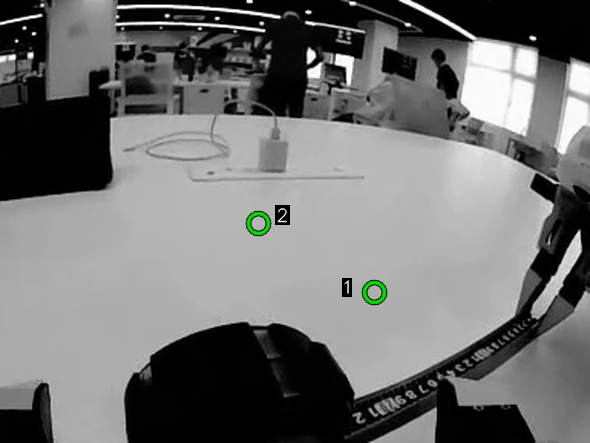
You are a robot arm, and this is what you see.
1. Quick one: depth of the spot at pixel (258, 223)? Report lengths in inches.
Looks like 14.0 in.
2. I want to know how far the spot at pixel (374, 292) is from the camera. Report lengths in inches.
Estimated at 10.7 in.
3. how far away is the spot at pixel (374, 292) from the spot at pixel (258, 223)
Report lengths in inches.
It's about 5.9 in.
